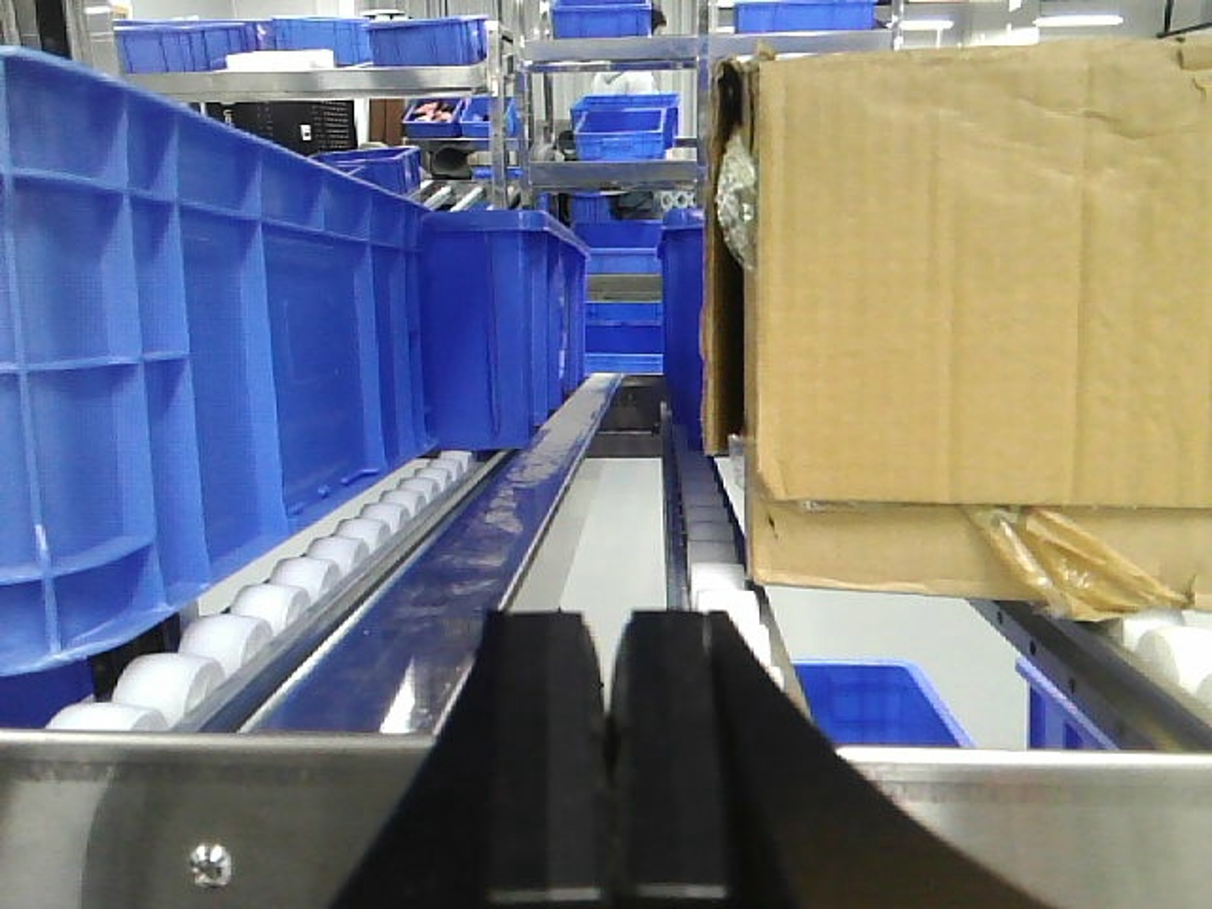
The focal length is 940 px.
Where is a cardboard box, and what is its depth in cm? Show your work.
Position in the image: (966, 283)
Edge pixels: (958, 50), (958, 593)
Size in the image = 593 - 50 = 543 px
True size ≈ 19.1 cm
Depth = focal length · true size / size in the image = 940 · 19.1 / 543 = 33.1 cm
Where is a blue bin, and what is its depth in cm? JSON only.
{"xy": [190, 322], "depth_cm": 32.2}
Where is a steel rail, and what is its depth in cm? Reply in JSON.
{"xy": [230, 805], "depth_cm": 20.7}
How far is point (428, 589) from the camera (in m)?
0.373
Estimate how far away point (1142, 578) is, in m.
0.339
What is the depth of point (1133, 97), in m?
0.319
